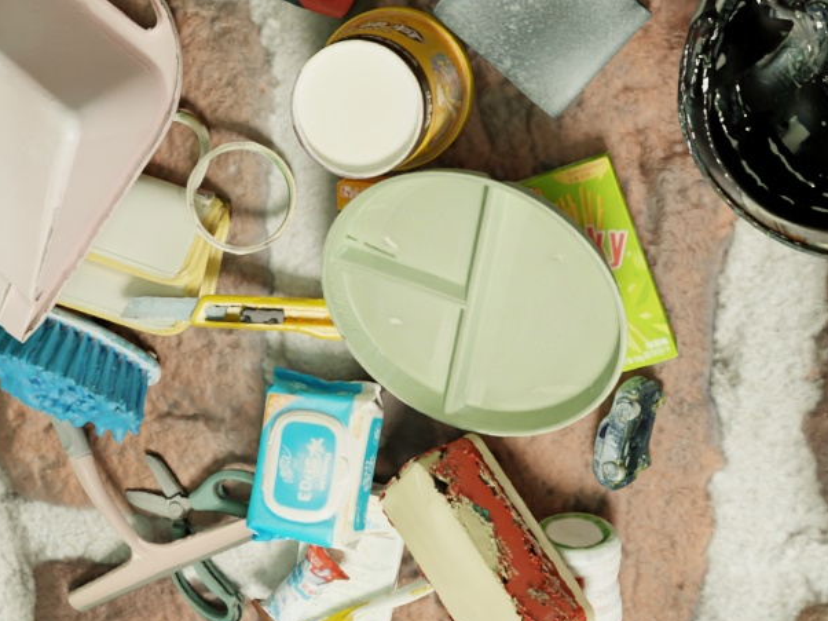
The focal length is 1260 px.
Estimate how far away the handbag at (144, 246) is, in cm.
101.1
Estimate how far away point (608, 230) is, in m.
0.905
